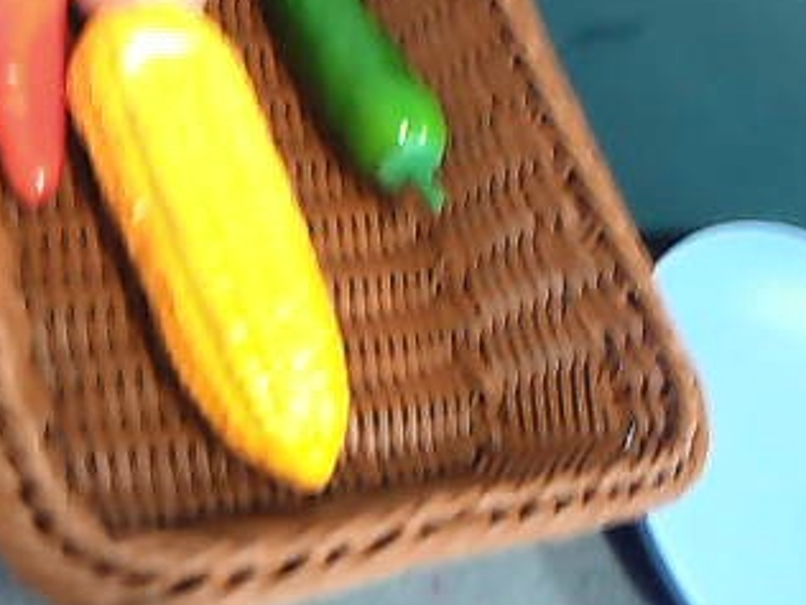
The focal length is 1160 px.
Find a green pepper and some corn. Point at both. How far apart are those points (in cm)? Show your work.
Green pepper: pixel (376, 108), depth: about 35.0 cm
Corn: pixel (161, 95), depth: about 29.6 cm
Offset in the image plane: about 5.2 cm
Depth offset = 35.0 - 29.6 = 5.4 cm
Distance = sqrt(offset in the image plane^2 + depth offset^2) = sqrt(5.2^2 + 5.4^2) = 7.5 cm
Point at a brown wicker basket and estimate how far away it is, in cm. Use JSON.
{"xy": [524, 391], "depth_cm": 35.3}
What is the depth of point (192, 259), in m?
0.28
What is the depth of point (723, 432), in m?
0.42
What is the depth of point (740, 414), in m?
0.43
